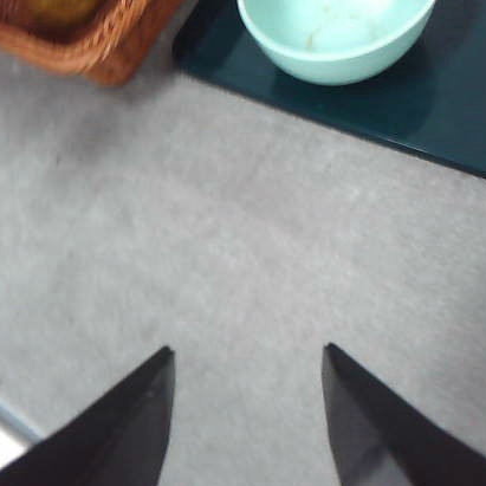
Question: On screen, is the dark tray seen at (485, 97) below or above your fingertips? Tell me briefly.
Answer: The dark tray seen at (485, 97) appears above the fingertips in the picture.

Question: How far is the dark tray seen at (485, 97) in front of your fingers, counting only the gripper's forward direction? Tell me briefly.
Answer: 8.9 inches in the pointing direction.

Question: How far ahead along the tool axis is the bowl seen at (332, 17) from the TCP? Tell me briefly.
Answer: The bowl: 11.6 inches.

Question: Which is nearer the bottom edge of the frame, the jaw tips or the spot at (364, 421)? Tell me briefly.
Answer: The spot at (364, 421) is nearer the bottom of the frame than the jaw tips.

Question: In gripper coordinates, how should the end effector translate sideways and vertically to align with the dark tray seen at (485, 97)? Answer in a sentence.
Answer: Move the gripper 5.6 inches right and 1.3 inches up.

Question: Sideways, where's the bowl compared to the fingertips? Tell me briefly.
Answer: About 2.3 inches right, I think.

